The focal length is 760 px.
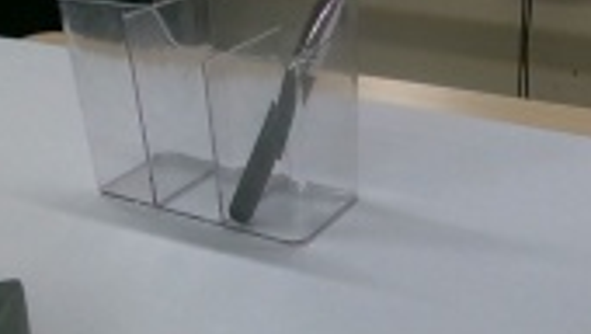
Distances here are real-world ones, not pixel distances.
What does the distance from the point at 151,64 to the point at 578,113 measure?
0.318 m

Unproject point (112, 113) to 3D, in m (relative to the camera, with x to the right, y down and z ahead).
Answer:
(-0.085, -0.024, 0.364)

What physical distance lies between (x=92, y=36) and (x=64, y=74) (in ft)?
0.799

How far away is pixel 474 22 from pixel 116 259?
1.344 meters

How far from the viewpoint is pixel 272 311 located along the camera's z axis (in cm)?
29.2

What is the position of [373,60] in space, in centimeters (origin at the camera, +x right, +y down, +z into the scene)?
(17.5, -23.0, 170.5)

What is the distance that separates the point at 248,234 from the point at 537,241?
0.129 meters

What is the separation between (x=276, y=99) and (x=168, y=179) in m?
0.082

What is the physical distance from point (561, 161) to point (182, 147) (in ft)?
0.651

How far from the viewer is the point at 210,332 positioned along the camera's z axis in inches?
11.12

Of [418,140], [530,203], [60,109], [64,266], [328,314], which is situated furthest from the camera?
[60,109]

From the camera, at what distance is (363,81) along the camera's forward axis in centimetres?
60.1

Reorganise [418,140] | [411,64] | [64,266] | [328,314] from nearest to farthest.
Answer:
[328,314], [64,266], [418,140], [411,64]

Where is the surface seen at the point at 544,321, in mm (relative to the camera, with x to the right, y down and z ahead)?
(93, 58, 274)

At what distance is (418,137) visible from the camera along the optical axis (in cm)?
43.7

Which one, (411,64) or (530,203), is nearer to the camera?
(530,203)

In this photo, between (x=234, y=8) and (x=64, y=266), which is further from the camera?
(x=234, y=8)

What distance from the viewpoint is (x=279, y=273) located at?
31.7 cm

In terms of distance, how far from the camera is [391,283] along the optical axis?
0.997ft

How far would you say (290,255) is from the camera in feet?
1.081

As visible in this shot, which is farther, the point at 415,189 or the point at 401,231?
the point at 415,189

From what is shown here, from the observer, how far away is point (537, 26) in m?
1.505

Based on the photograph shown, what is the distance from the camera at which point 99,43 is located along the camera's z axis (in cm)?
35.1
